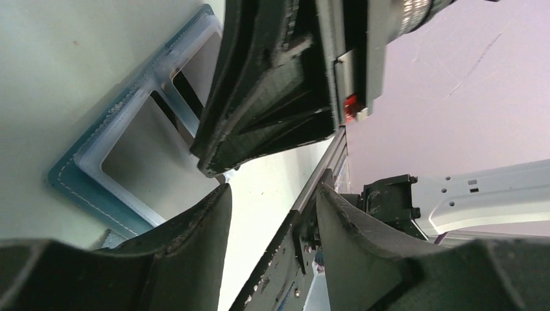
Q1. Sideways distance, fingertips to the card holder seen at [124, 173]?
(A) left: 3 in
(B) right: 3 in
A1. (A) left: 3 in

